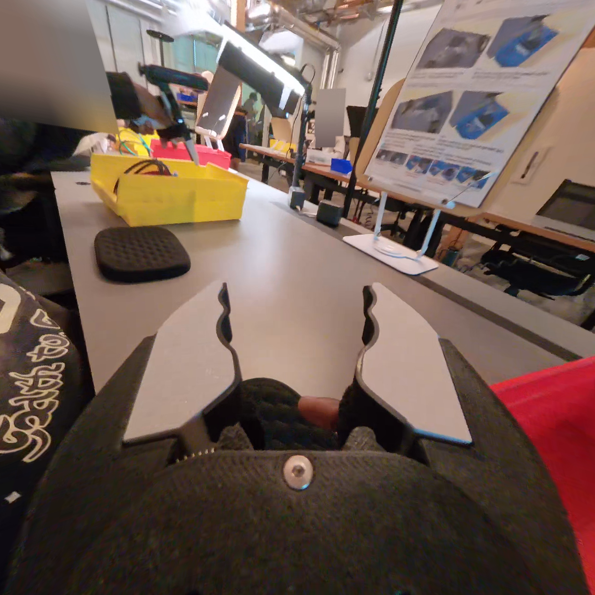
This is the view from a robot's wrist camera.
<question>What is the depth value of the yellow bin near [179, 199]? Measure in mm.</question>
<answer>545</answer>
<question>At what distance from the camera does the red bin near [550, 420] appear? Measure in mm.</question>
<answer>270</answer>
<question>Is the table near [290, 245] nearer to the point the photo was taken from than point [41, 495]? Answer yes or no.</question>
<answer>No.</answer>
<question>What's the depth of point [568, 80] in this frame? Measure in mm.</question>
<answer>3748</answer>
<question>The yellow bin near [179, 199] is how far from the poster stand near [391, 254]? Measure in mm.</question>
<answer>514</answer>
